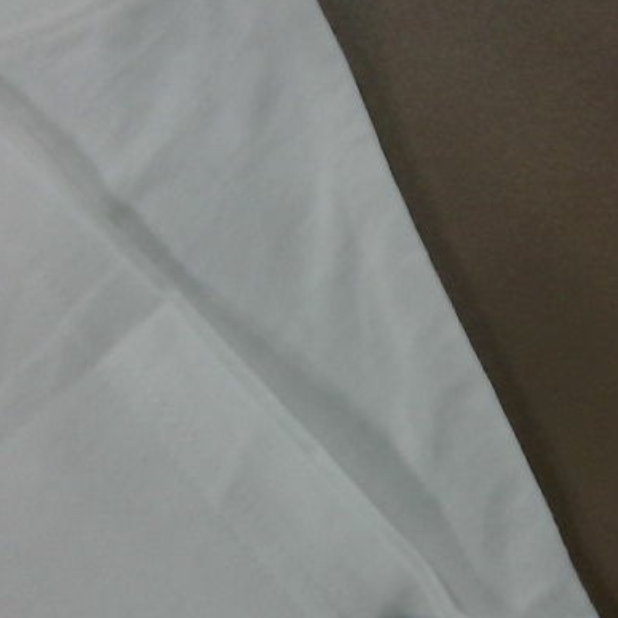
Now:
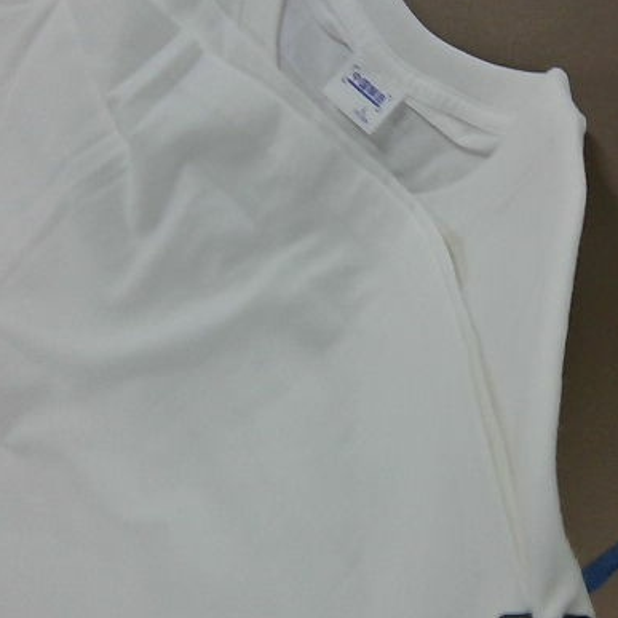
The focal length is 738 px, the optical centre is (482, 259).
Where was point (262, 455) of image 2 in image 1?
out of view
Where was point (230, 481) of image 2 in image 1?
out of view
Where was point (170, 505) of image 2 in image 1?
out of view
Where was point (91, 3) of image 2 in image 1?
out of view
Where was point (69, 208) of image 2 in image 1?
out of view
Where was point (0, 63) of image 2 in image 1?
out of view
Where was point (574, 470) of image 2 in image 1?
out of view
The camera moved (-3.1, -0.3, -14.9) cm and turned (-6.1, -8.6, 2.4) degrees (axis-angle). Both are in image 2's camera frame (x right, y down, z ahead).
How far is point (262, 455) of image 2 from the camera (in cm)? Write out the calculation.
Match in image 1: out of view, so can't triangulate
Depth ≈ 33.7 cm
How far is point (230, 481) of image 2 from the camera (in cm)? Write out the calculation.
Match in image 1: out of view, so can't triangulate
Depth ≈ 34.1 cm
